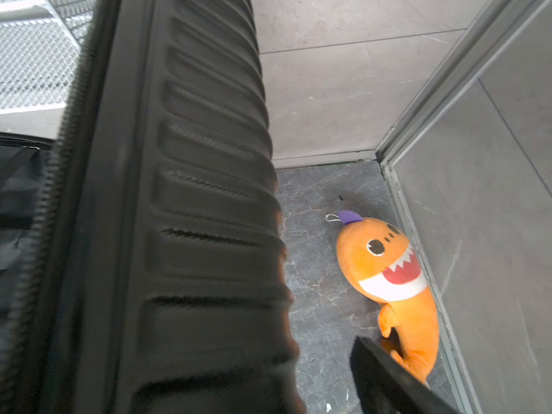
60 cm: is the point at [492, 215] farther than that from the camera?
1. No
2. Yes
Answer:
1. No
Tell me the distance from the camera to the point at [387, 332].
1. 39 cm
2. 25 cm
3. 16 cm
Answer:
1. 39 cm
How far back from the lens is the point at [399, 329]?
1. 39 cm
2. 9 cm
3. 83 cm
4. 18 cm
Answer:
1. 39 cm
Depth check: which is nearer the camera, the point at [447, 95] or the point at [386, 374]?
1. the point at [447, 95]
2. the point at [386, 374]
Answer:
2. the point at [386, 374]
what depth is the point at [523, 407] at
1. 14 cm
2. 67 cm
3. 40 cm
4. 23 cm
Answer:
3. 40 cm
